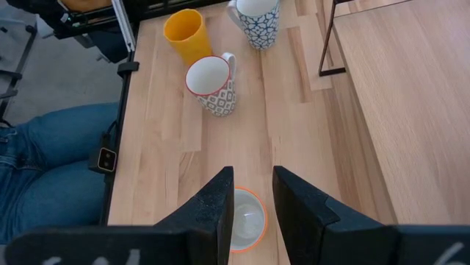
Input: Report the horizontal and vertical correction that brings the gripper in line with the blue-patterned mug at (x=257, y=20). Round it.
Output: 4 centimeters right, 10 centimeters up.
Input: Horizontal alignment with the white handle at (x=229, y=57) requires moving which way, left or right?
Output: Left.
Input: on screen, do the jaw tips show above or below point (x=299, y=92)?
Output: Below.
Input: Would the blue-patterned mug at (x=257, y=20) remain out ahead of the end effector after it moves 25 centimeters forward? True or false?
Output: True.
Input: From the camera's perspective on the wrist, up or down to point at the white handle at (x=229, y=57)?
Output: Up.
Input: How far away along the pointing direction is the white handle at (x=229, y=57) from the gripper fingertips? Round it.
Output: 37 centimeters.
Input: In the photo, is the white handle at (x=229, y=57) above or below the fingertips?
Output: Above.
